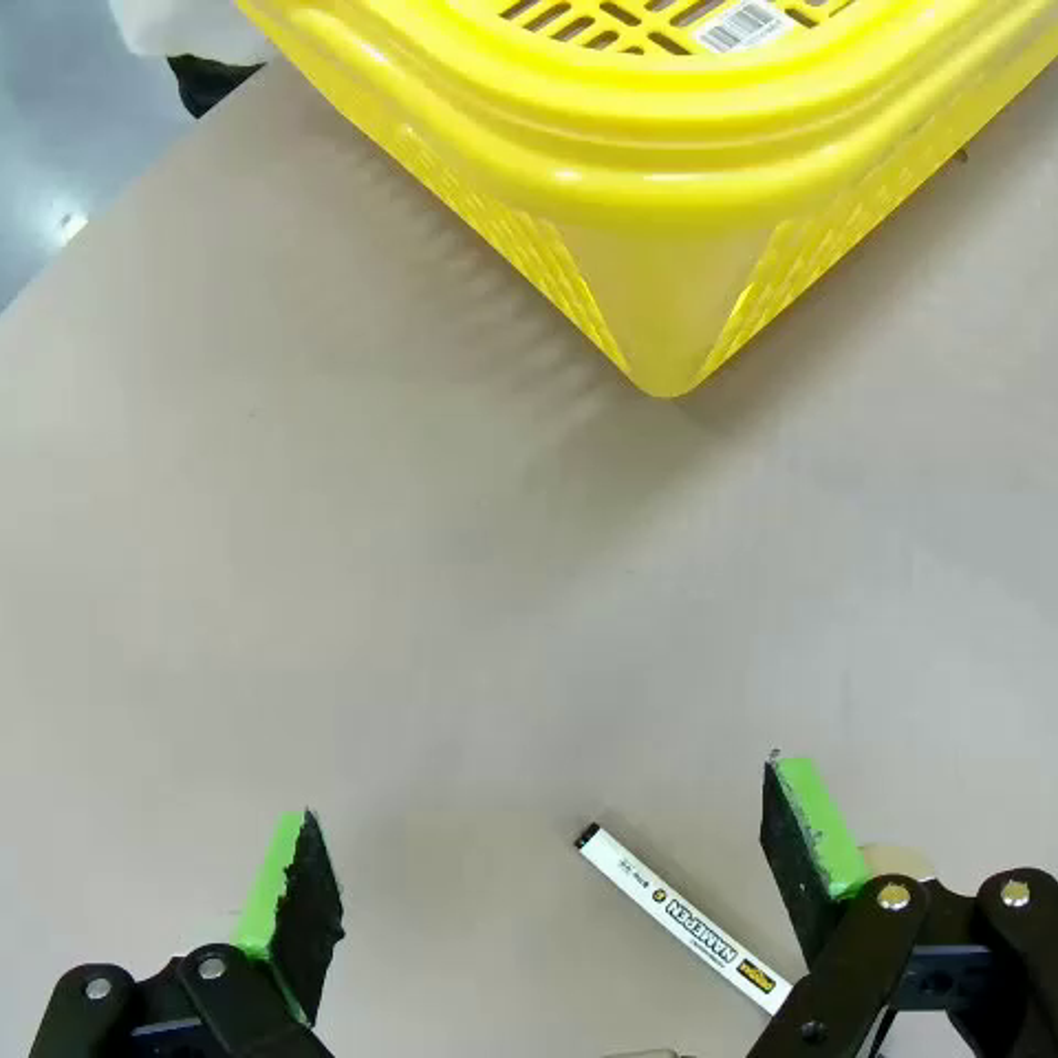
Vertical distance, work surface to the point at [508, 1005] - 0.0 centimetres.
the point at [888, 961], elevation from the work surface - 15.7 centimetres.
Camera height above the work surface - 24.8 centimetres.
